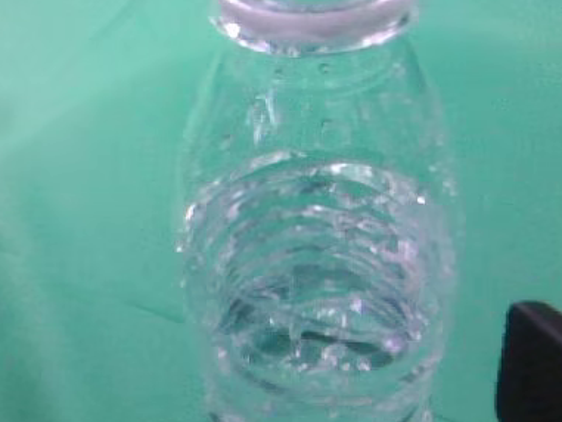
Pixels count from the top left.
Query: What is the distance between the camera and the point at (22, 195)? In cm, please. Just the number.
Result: 30.7
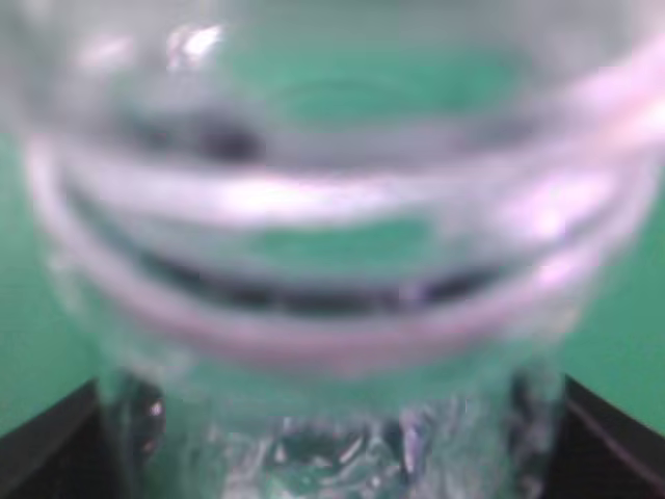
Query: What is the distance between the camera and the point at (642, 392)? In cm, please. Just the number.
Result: 18.4
